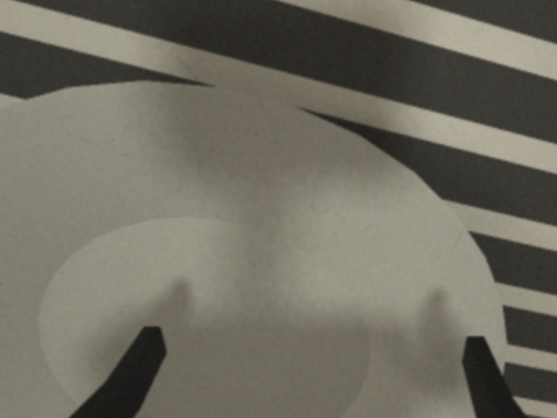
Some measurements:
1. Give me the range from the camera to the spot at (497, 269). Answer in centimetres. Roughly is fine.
About 15 cm from the camera.
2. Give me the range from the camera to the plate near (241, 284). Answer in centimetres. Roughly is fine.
About 16 cm from the camera.
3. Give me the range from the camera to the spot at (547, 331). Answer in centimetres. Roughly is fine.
About 16 cm from the camera.
